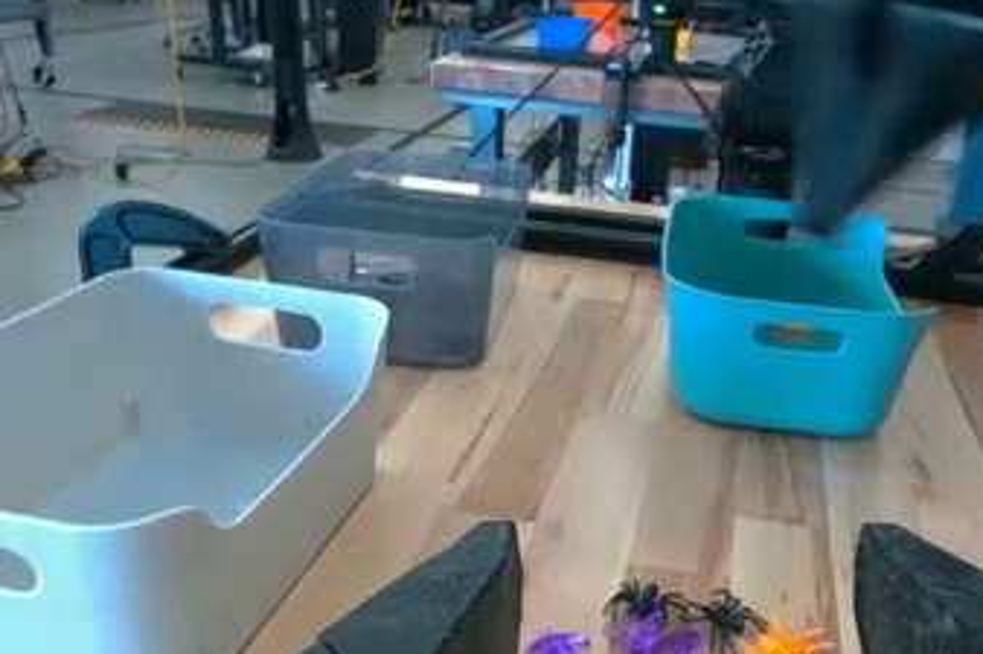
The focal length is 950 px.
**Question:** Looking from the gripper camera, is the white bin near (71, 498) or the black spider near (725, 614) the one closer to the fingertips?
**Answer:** black spider

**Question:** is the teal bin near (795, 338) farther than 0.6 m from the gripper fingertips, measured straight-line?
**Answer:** No

